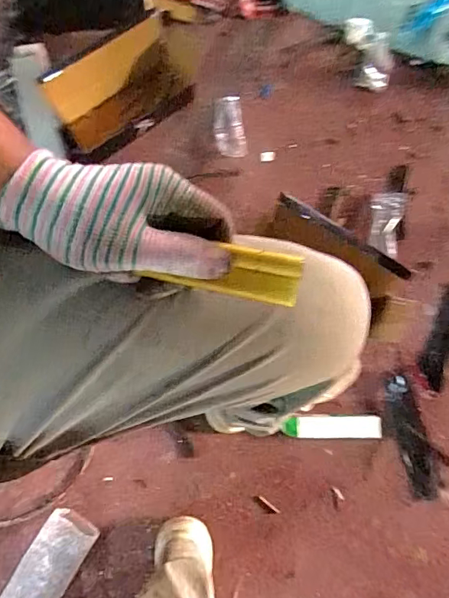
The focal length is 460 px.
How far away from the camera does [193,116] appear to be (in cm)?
98.0

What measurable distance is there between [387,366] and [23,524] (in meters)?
0.709

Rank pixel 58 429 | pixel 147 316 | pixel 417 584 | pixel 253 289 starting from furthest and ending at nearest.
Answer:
pixel 417 584, pixel 58 429, pixel 147 316, pixel 253 289

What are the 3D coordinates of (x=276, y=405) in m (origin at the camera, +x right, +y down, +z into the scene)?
(0.046, 0.094, 0.416)

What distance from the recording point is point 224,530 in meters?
0.838

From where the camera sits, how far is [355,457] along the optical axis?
0.836m

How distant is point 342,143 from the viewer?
944 mm

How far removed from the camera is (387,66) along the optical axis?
3.218 ft

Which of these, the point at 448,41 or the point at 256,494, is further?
the point at 448,41

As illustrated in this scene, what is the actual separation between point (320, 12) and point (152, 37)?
1.580 ft

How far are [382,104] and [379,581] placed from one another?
0.921 metres

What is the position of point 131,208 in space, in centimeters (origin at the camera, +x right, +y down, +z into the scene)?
(-5.4, -5.3, 27.1)

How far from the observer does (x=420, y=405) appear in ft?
2.785

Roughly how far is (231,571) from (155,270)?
0.734 m

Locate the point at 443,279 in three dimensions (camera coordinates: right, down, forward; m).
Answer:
(0.434, -0.038, 0.900)

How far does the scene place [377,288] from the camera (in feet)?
2.741

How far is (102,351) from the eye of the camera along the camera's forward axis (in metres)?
0.318

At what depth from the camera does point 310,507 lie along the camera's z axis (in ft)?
2.748

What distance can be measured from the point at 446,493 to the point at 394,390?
0.201m

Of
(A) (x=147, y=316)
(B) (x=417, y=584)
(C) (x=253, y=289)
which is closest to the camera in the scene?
(C) (x=253, y=289)

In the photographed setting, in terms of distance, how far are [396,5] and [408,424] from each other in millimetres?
965

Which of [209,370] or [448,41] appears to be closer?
[209,370]

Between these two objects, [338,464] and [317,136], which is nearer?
[338,464]
